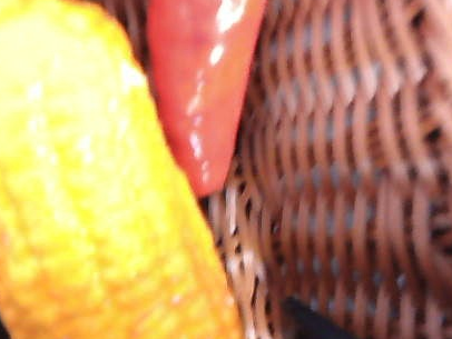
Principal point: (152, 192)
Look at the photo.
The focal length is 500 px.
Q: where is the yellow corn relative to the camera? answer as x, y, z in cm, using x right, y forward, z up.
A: -1.3, 8.7, -0.1
